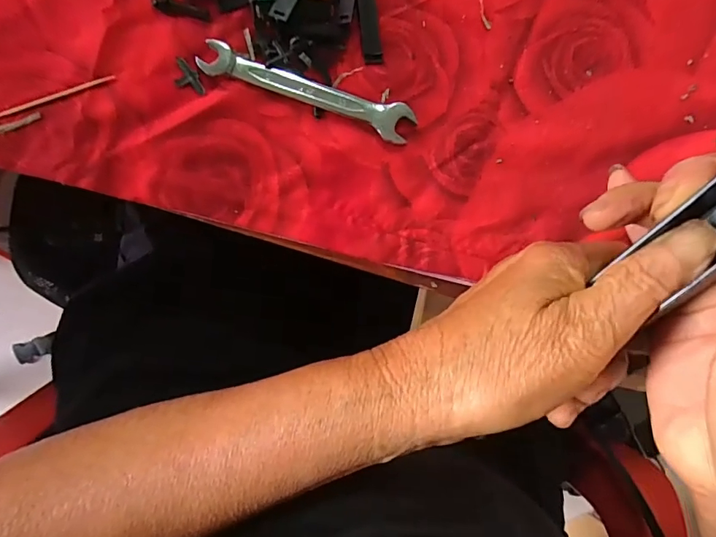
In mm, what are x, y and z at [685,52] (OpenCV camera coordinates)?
(203, -133, 284)

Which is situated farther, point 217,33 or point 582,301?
point 217,33

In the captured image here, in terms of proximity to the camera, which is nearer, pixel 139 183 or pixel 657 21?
pixel 139 183

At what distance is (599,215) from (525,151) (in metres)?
0.109

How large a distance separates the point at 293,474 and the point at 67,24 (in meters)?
0.243

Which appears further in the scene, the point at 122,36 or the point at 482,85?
the point at 482,85

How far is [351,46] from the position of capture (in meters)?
0.253

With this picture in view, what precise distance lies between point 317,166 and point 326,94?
0.040 m

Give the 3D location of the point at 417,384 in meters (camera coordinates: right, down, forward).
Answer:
(0.021, 0.042, 0.166)

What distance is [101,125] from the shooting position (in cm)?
23.3

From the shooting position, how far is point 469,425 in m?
0.161

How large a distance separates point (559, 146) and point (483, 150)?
46 millimetres

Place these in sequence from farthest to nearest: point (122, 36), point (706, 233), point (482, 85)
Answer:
point (482, 85)
point (122, 36)
point (706, 233)

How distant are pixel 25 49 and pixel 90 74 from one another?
0.031 m

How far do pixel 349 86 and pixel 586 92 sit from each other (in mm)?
144

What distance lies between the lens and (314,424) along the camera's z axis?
0.168m

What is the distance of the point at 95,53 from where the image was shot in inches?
9.22

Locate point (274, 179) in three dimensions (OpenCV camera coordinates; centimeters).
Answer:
(-4.6, -4.9, 25.0)

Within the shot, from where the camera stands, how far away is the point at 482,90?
266 mm

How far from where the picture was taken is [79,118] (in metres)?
0.233

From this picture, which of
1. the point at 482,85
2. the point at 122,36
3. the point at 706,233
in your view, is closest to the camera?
the point at 706,233

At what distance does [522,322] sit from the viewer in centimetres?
16.3

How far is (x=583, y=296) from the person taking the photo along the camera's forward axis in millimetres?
166
